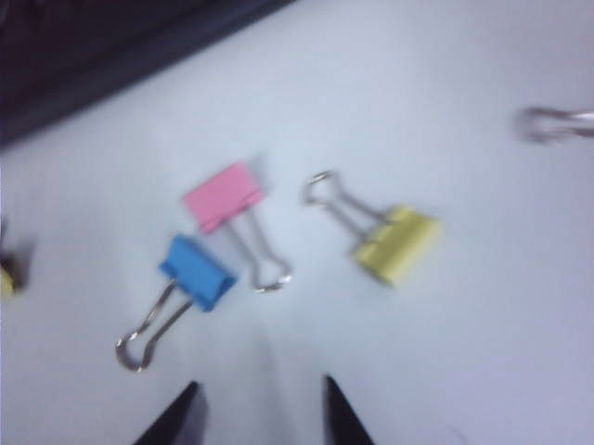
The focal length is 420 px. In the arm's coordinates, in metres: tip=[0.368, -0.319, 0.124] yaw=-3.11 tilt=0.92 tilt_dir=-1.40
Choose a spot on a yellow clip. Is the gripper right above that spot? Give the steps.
Yellow clip: at (400, 244)
Going straight down, the gripper lands at: (301, 395)
Gap right in the image ≈ 0.035 m
Gap up in the image ≈ 0.048 m
Image right, in the arm's axes = (cos(yaw), sin(yaw)) = (cos(-3.11), sin(-3.11)) = (-1.000, -0.032)
Image up, in the arm's axes = (-sin(yaw), cos(yaw)) = (0.032, -1.000)
Move = gap right · image right + gap up · image up = 0.035 · (-1.000, -0.032) + 0.048 · (0.032, -1.000) = (-0.033, -0.049) m
New position = tip + move = (0.368, -0.319) + (-0.033, -0.049) = (0.335, -0.368) m
Distance to move = √((-0.033)² + (-0.049)²) = 0.059 m
Lined up (within 0.02 m)? 0.059 ≥ 0.02, so no
